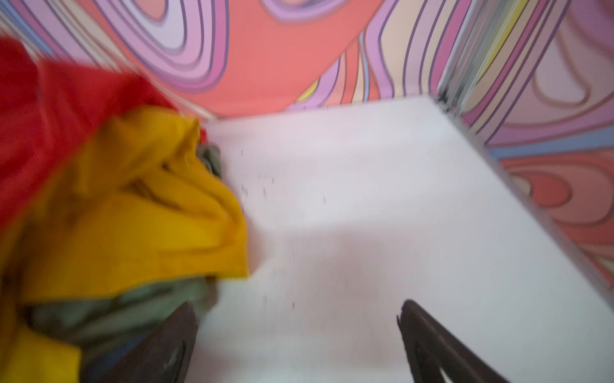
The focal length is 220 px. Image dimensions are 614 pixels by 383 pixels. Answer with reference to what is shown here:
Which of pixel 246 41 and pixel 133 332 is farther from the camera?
pixel 246 41

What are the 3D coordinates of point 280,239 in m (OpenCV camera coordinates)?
(-0.017, 0.049, 0.227)

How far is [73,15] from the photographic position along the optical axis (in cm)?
29.9

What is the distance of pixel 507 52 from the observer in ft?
0.971

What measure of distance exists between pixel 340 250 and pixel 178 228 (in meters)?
0.145

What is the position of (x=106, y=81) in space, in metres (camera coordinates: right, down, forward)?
(-0.133, -0.072, 0.151)

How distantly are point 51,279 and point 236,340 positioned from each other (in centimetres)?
12.4

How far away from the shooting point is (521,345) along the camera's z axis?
0.516 feet

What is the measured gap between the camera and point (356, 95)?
392mm

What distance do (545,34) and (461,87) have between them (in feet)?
0.363

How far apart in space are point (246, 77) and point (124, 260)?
12.46 inches

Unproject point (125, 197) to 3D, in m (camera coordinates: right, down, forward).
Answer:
(-0.120, 0.005, 0.151)

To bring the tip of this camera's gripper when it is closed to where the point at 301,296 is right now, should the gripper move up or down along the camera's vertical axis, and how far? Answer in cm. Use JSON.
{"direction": "down", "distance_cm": 3.9}

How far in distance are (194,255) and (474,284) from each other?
9.24 inches

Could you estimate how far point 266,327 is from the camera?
0.179 meters

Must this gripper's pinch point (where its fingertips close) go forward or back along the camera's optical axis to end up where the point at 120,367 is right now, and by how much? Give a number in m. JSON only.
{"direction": "back", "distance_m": 0.032}

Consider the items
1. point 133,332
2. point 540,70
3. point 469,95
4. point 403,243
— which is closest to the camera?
point 133,332

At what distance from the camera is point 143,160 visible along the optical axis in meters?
0.165

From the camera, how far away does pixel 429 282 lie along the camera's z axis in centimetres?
18.8

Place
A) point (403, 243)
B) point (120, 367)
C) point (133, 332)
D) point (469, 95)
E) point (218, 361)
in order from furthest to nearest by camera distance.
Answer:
point (469, 95), point (403, 243), point (218, 361), point (133, 332), point (120, 367)

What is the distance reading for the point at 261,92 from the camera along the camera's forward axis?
1.250 ft

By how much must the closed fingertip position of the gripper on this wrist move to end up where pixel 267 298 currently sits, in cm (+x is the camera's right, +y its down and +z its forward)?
(-2.4, 4.1, 9.9)

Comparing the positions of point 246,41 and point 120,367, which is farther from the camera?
point 246,41

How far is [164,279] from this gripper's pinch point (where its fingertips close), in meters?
0.111

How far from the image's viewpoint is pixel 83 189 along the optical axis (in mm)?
132

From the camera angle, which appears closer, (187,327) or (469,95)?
(187,327)

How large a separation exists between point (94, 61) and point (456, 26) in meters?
0.562
